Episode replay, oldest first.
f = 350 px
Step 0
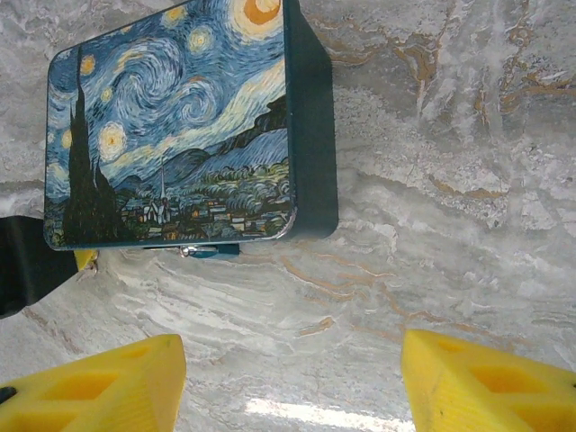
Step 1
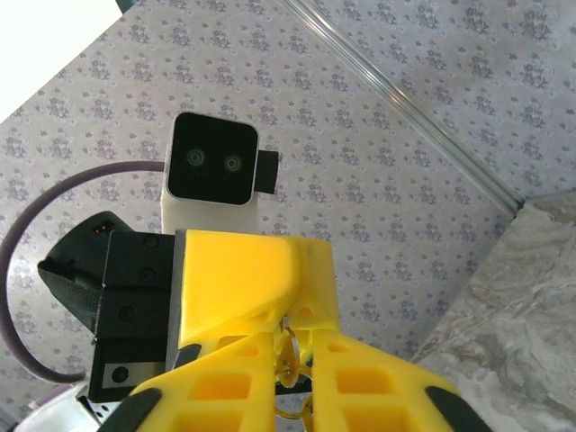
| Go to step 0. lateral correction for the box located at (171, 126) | Left |
